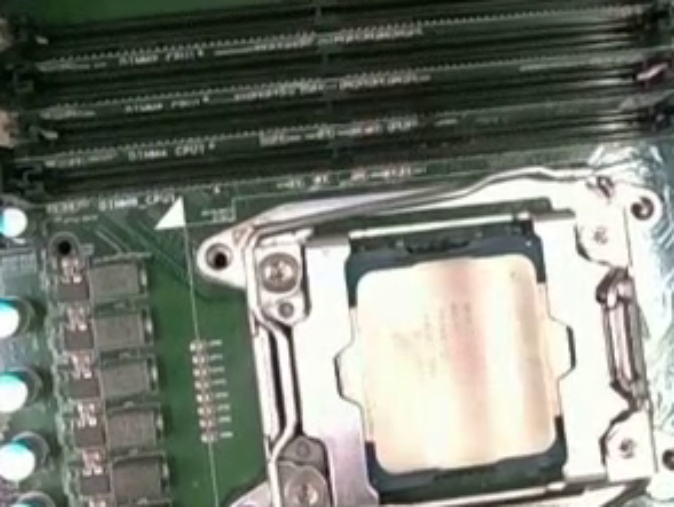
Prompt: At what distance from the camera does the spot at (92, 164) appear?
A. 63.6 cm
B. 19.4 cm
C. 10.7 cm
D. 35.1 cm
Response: B

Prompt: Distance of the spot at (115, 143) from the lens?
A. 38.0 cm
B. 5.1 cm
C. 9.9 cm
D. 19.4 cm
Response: D

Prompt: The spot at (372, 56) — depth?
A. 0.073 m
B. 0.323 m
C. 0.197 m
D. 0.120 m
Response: C

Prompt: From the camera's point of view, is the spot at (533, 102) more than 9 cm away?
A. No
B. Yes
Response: B

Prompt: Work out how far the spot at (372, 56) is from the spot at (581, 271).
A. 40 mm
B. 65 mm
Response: B

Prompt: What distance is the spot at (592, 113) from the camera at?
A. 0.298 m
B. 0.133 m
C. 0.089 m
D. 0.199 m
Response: D

